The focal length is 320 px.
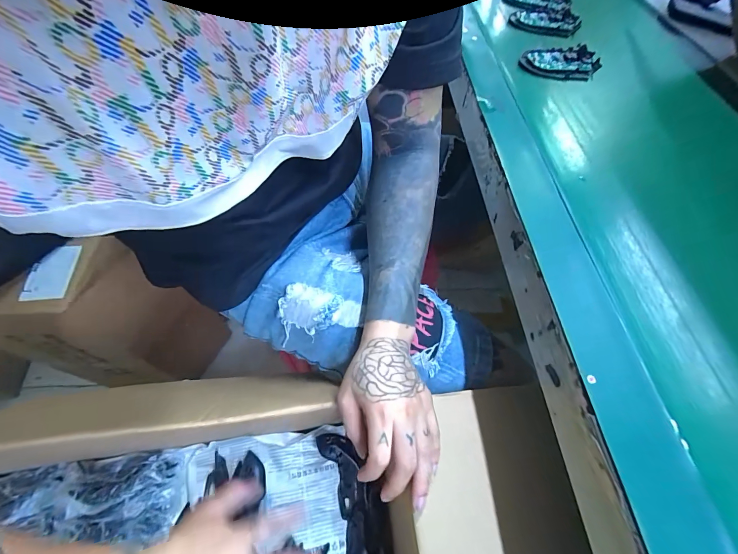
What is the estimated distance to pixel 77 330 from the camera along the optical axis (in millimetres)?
539

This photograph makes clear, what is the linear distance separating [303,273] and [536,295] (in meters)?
0.245

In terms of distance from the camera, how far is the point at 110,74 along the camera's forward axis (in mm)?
153

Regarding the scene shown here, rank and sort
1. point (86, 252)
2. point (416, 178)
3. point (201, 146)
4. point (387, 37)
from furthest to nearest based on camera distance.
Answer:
point (86, 252) > point (416, 178) > point (387, 37) > point (201, 146)

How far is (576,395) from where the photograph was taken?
239 mm

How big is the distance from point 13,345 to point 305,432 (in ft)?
1.807

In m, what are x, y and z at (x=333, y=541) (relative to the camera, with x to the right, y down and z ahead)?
(-0.044, 0.331, 0.407)

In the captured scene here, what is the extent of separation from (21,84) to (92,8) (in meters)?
0.042

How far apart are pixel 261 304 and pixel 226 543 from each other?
9.59 inches

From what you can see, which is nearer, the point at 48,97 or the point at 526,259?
the point at 48,97

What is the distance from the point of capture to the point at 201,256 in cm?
36.4

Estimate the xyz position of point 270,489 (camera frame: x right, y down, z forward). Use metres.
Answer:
(-0.129, 0.278, 0.425)

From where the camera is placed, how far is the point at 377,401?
29.5 cm

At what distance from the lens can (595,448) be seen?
219 mm

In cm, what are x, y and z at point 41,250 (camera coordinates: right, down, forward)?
(-53.3, -4.2, 52.9)

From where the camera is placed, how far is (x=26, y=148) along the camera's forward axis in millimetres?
140

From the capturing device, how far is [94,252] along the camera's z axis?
551mm

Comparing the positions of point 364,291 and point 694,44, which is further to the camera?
point 694,44

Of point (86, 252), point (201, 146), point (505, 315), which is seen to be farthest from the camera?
point (505, 315)

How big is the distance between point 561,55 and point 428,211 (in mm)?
330

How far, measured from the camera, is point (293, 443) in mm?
452

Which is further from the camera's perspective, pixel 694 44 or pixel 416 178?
pixel 694 44

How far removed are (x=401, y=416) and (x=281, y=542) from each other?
0.867 ft
